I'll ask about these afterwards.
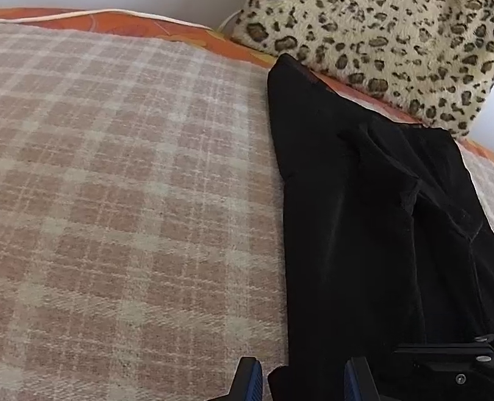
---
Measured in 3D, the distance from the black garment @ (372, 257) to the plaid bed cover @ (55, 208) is 7 inches.
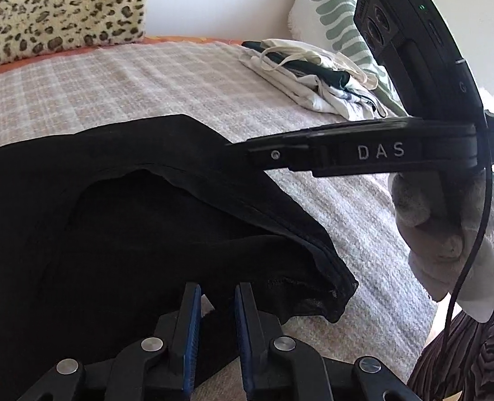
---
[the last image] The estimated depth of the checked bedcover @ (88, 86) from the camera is 11 inches.
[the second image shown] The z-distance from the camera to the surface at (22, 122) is 8 inches.
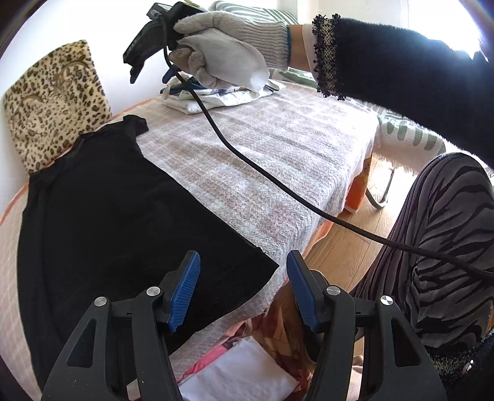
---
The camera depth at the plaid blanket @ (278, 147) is 10 inches.
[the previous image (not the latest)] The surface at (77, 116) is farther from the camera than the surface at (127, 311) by 4 inches.
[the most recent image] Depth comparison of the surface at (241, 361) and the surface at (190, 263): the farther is the surface at (241, 361).
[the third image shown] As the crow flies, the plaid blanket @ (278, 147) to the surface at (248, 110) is 6 inches.
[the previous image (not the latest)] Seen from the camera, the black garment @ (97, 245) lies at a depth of 5 inches.
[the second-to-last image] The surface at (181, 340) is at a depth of 3 inches.
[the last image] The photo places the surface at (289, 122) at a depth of 12 inches.
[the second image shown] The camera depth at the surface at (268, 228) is 7 inches.
